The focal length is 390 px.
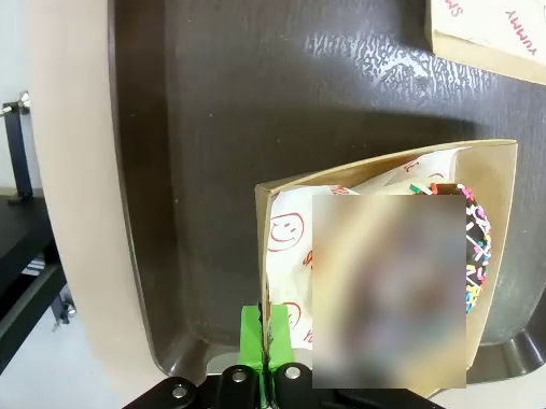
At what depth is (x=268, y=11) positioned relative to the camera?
0.542ft

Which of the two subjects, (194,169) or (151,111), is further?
(194,169)

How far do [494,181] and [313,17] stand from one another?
0.121m

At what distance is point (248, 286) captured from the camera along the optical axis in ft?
0.760

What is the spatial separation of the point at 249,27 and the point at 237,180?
78 mm

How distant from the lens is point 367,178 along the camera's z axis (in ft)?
0.530

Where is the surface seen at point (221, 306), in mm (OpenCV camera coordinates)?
(-33, 64, 239)

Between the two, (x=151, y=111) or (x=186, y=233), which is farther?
(x=186, y=233)

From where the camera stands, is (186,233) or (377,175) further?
(186,233)

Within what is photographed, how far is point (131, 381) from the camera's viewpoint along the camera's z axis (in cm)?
28.6

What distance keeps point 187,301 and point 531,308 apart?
0.243 metres

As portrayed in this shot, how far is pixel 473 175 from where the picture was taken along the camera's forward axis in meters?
0.181

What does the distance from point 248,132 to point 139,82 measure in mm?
59

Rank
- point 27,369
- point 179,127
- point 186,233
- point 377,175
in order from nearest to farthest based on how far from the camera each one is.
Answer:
point 377,175 → point 179,127 → point 186,233 → point 27,369

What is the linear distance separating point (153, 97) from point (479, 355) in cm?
27.4

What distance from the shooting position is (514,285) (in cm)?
22.4

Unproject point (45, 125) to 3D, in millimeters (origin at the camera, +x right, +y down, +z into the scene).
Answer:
(-130, -46, 195)

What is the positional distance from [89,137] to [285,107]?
108 millimetres

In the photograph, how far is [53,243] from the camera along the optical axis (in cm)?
105.1

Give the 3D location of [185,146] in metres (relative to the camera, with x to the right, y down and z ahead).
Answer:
(-0.045, -0.030, 0.196)

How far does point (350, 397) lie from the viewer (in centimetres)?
9.2

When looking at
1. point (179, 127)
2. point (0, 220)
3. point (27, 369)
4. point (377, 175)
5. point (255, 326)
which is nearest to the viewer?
point (255, 326)

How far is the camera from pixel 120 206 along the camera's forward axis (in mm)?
214
